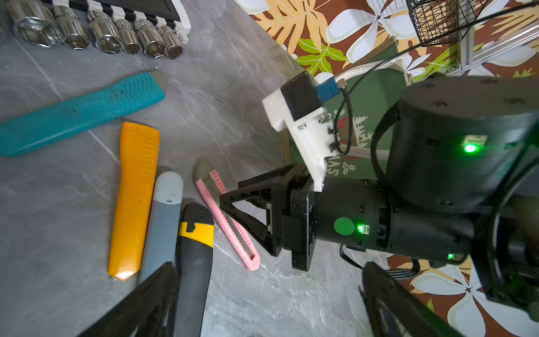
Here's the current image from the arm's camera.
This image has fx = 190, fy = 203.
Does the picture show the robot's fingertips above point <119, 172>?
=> No.
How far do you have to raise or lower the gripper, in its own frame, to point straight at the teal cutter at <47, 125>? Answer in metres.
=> Up: 0.047 metres.
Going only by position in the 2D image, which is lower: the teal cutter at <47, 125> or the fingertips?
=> The fingertips.
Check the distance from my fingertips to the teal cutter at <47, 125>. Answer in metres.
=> 0.206 metres.
